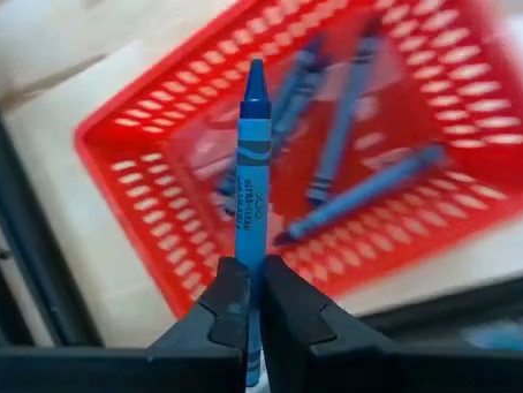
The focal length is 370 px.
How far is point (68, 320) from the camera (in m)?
0.232
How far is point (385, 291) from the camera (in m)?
0.197
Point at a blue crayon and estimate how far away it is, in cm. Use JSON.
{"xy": [386, 179], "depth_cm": 17.5}
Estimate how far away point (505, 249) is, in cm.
17.8
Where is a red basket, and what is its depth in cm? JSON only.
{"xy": [156, 137], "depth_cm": 19.5}
